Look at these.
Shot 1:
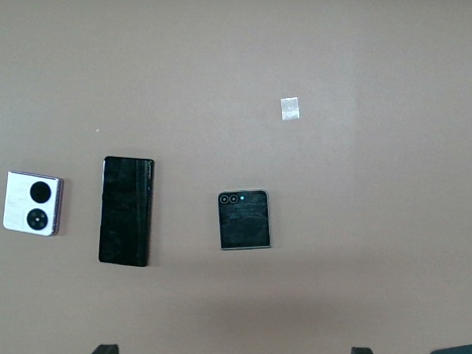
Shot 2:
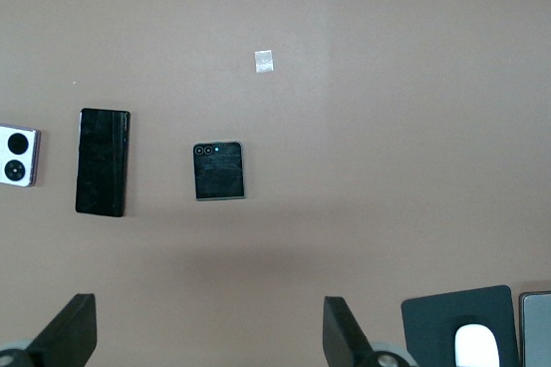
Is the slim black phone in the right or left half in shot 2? left
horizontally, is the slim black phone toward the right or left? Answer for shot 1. left
